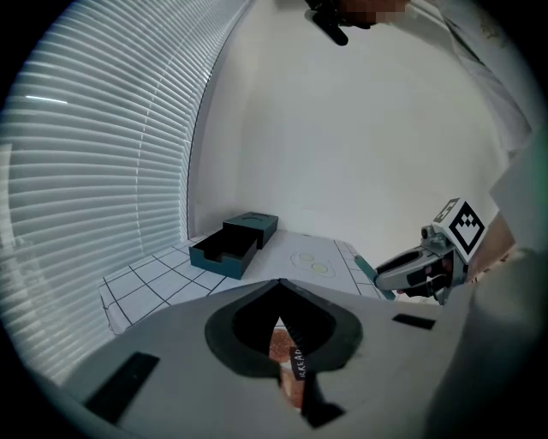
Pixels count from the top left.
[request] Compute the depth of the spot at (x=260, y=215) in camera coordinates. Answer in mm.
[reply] 582 millimeters
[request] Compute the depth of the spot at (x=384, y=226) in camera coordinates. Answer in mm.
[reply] 523 millimeters
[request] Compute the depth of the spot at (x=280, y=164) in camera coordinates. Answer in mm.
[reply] 578 millimeters
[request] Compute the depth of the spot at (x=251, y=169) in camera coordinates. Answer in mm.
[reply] 610 millimeters
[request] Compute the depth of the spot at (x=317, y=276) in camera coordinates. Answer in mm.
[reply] 300 millimeters
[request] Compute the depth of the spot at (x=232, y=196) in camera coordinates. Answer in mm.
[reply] 628 millimeters
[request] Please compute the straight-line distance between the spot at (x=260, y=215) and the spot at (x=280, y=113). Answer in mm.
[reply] 514 millimeters
